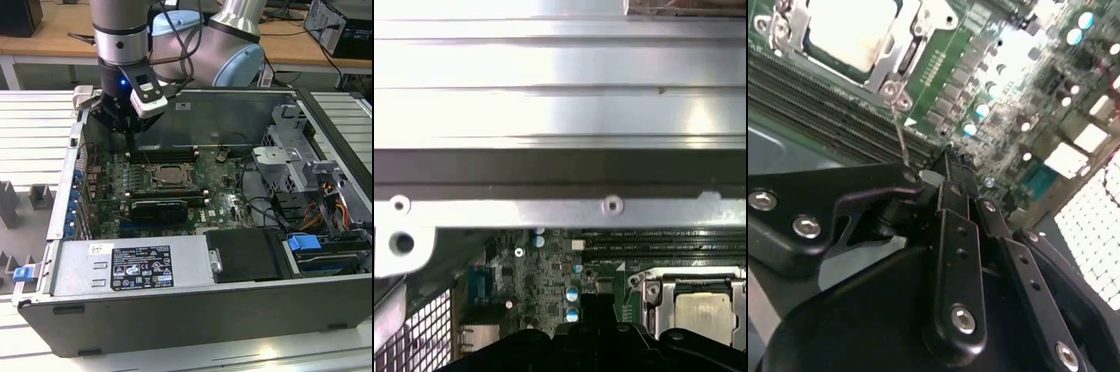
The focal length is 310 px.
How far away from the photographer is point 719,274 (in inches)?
8.35

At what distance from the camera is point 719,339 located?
20.6 cm

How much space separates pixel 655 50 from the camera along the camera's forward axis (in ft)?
0.807

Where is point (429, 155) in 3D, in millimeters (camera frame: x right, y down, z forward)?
(-30, -7, 73)

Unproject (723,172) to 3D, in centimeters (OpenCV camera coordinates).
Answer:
(3.9, -0.3, 7.0)

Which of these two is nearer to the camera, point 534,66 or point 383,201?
point 383,201

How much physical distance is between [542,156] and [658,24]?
229 millimetres

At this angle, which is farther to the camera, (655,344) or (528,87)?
(528,87)

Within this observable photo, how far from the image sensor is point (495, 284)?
0.221m

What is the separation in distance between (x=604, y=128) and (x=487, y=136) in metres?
0.095

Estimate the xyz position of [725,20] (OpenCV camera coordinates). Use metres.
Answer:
(0.135, -0.135, 0.242)

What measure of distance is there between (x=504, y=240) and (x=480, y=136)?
0.089 meters

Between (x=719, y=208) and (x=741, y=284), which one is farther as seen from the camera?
(x=741, y=284)

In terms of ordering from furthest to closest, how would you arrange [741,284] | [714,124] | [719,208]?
[714,124] → [741,284] → [719,208]

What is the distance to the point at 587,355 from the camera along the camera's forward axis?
92 millimetres

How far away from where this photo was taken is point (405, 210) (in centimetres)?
7.4

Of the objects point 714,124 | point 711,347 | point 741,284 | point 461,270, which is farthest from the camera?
point 714,124

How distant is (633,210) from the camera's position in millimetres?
71

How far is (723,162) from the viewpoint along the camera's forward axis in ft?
0.229

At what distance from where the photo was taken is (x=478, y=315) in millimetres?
203

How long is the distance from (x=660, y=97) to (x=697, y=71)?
37mm

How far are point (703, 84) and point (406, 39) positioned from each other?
9.59 inches

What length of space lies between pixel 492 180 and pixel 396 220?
25mm
